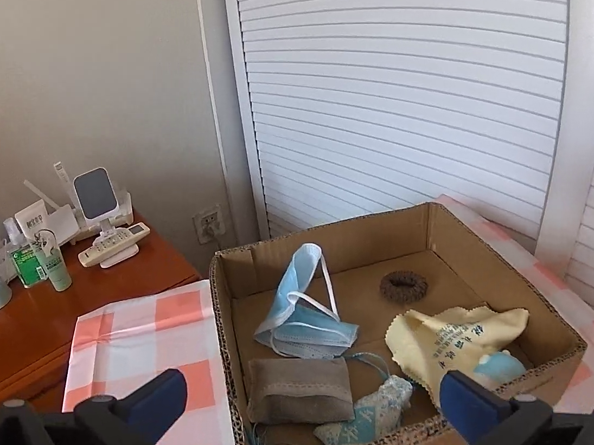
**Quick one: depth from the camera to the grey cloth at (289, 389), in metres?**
Around 0.292 m.

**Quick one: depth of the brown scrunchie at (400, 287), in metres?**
Around 0.404 m.

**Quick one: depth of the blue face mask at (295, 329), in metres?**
Around 0.351 m.

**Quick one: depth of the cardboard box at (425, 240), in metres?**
Around 0.459 m.

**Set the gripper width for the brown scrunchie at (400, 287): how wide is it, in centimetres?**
Around 4.8 cm, I'd say.

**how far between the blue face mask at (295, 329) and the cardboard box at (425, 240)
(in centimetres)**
Looks like 20.2 cm.

